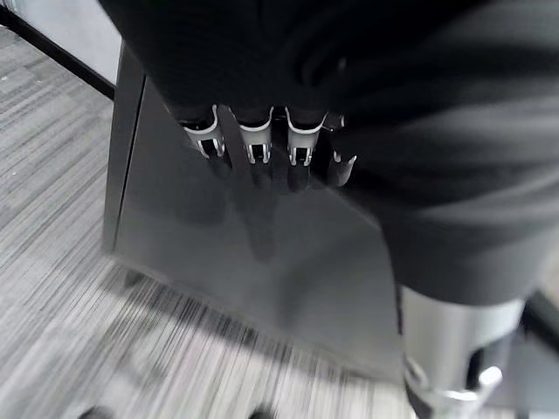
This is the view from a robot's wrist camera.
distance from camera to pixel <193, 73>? 2.7 in
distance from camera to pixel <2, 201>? 20.1 in
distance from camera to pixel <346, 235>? 9.7 in
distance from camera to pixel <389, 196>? 3.1 in
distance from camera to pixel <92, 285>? 21.4 in
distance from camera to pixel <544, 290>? 9.0 in
